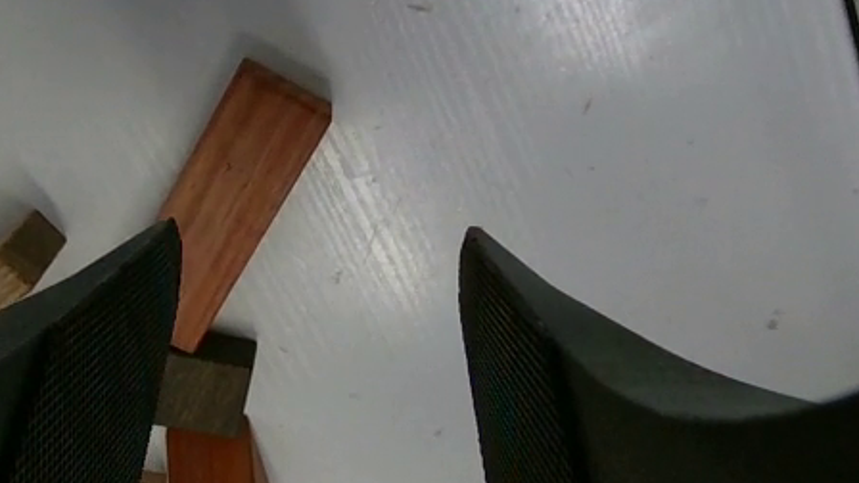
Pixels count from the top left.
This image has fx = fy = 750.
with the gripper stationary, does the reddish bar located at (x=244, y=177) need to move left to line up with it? No
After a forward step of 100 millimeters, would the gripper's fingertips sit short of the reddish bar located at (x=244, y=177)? No
